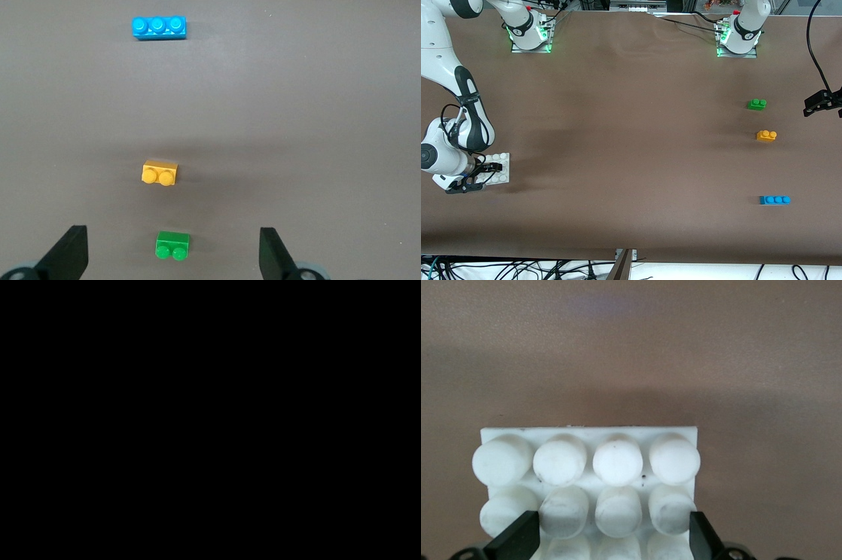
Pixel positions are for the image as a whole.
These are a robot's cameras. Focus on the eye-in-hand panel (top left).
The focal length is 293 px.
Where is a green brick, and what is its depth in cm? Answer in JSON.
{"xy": [173, 245], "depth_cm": 56.4}
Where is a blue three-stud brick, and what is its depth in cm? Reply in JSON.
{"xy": [159, 27], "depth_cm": 51.0}
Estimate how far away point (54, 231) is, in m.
0.60
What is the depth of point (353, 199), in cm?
58.8
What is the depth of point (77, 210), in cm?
59.7
